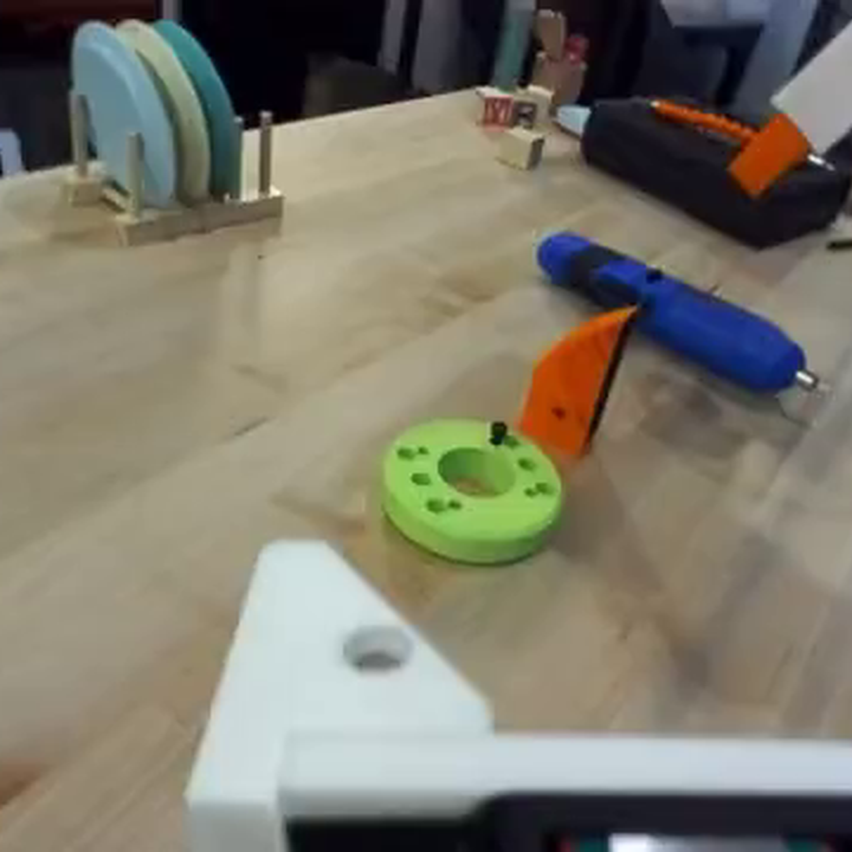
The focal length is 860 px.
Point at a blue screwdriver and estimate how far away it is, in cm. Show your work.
Position in the image: (718, 334)
Opposite edges: (540, 246), (817, 385)
Apparent span = √((817 − 540)² + (385 − 246)²) = 310 px
Real span ≈ 21.7 cm
Distance from the camera = focal length × real span ÷ apparent span = 860 × 21.7 ÷ 310 = 60.2 cm
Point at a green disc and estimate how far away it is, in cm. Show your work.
Position in the image: (472, 488)
Opposite edges: (384, 491), (562, 491)
Apparent span = 562 − 384 = 178 px
Real span ≈ 8.7 cm
Distance from the camera = focal length × real span ÷ apparent span = 860 × 8.7 ÷ 178 = 42.0 cm
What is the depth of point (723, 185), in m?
0.786
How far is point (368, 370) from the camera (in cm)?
50.3
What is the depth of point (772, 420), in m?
0.555
